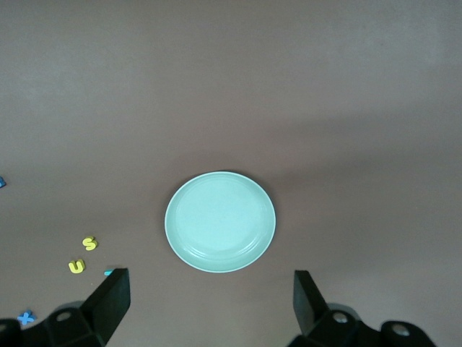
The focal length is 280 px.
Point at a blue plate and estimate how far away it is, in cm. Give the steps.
Location: (220, 216)
Opposite edges: (164, 221), (275, 221)
Size in the image = 275 − 164 = 111 px
True size ≈ 19.8 cm
Distance = focal length × true size / size in the image = 280 × 19.8 / 111 = 49.9 cm
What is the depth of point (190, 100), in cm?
46.0
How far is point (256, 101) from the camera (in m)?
0.467
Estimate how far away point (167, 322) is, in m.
0.581
